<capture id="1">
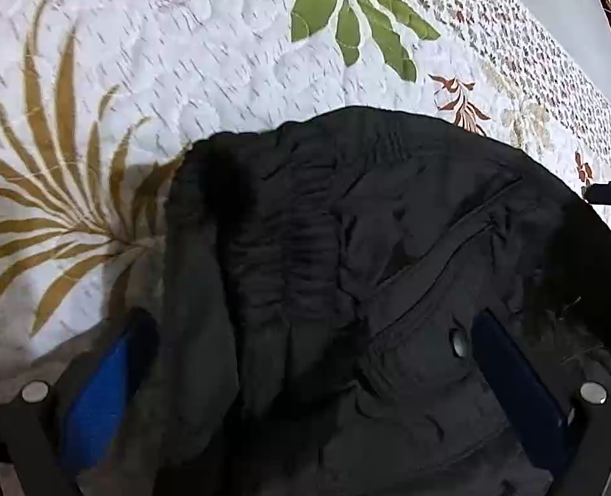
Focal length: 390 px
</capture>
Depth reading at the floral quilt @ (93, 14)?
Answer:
10.5 cm.
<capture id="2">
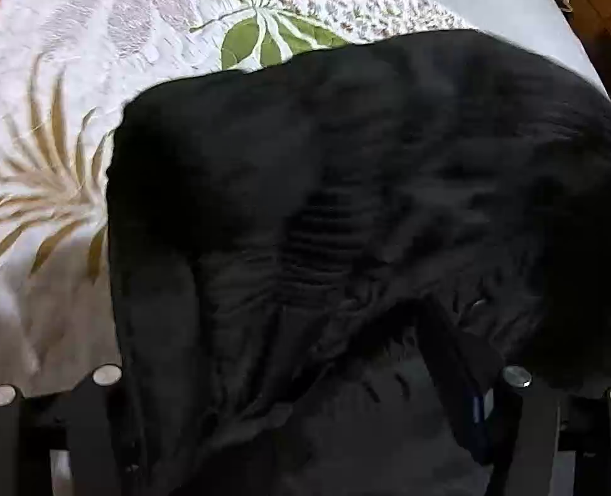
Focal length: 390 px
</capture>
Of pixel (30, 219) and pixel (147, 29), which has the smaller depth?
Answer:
Pixel (30, 219).
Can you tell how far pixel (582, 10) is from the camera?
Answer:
150.3 cm.
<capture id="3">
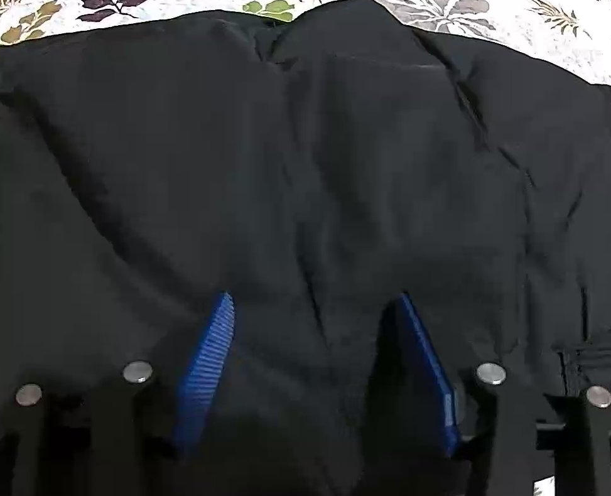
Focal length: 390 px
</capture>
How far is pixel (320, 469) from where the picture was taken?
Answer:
10.4 cm.
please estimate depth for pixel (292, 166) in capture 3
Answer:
13.3 cm.
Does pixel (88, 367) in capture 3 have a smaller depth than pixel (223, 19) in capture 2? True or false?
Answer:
True.
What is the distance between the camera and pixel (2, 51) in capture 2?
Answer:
13.4 cm.
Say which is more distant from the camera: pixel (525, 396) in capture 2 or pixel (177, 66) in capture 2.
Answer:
Pixel (177, 66) in capture 2.
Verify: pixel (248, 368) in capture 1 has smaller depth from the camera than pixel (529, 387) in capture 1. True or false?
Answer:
False.
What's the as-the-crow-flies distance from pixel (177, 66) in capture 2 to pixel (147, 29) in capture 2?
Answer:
3.4 cm.
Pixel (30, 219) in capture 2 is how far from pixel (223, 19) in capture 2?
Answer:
17.8 cm.
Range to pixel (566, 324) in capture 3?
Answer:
11.8 cm.
